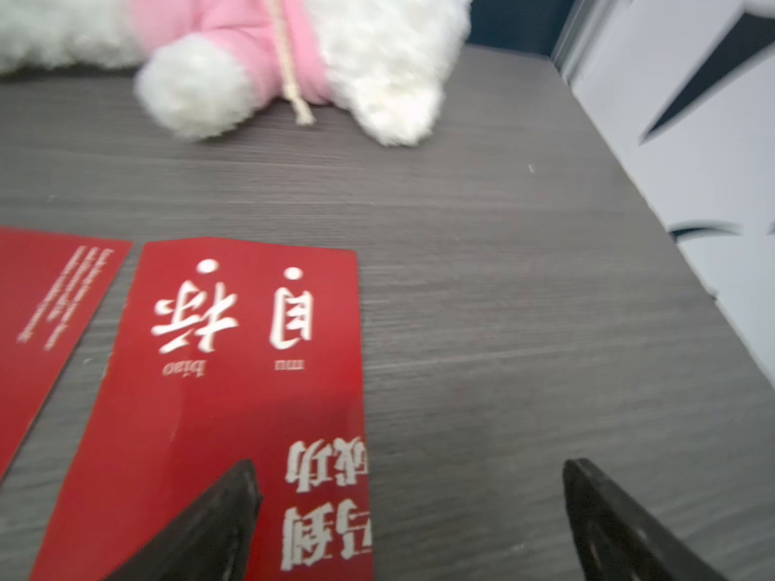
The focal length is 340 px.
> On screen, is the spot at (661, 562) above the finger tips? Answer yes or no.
No.
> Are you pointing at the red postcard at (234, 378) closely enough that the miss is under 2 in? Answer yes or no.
No.
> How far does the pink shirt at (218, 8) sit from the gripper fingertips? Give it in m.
0.237 m.
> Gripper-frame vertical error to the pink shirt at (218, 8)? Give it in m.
Up: 0.130 m.
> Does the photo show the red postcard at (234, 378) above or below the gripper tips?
Above.
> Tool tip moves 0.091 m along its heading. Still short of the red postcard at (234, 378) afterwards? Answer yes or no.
No.
